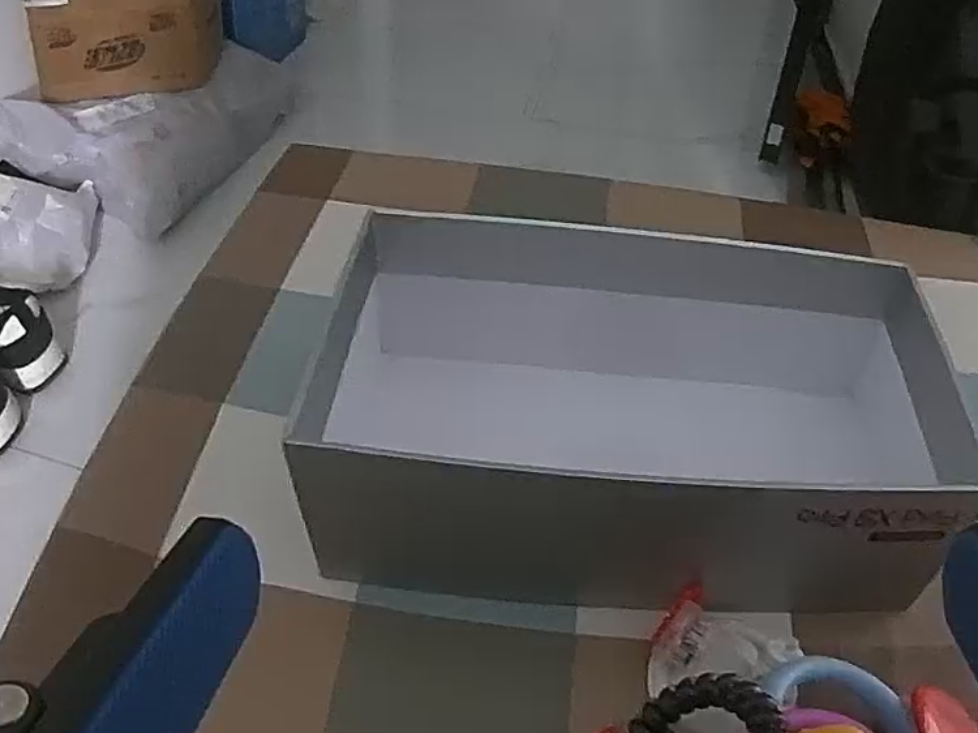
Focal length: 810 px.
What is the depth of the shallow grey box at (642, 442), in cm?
24.8
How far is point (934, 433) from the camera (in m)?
0.223
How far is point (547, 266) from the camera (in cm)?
25.7
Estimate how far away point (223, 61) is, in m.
1.060
